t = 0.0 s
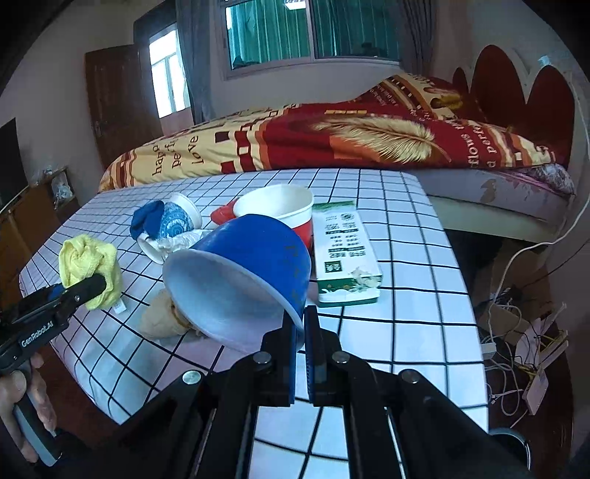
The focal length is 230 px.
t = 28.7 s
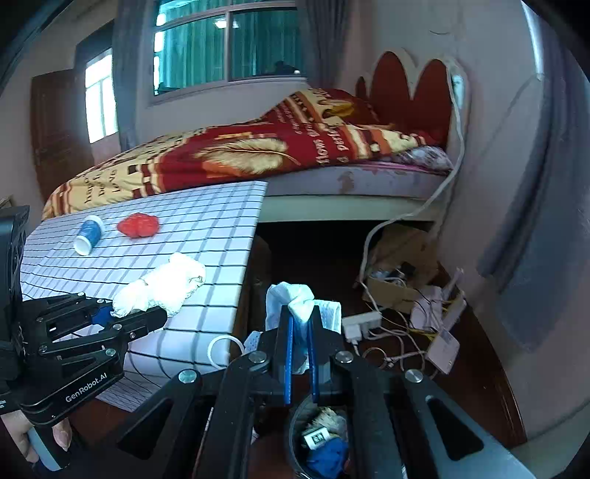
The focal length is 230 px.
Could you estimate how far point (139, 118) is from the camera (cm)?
159.4 cm.
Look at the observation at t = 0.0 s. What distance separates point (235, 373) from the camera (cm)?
7.0 cm.
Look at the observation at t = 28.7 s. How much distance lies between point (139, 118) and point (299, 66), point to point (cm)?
171.2 cm.
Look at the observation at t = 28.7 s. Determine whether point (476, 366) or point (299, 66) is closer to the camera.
Point (476, 366).
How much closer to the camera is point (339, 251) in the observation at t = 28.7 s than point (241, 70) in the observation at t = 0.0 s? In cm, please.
46.4 cm.
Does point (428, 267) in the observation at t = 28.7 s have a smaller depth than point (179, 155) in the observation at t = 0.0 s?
No.
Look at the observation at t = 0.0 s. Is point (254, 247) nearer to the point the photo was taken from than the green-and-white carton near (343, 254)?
Yes.
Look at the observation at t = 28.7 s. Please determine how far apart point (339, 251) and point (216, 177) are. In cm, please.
68.5 cm.
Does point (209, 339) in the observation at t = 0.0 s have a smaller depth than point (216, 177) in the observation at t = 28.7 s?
Yes.
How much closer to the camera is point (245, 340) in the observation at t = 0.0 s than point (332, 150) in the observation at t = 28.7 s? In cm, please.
50.2 cm.
